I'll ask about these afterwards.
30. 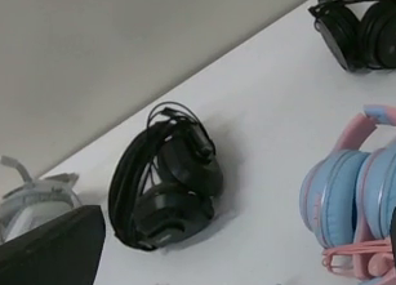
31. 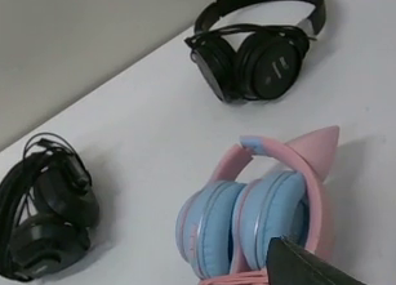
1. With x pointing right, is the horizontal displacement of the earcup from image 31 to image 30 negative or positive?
positive
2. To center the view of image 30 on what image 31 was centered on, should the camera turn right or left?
right
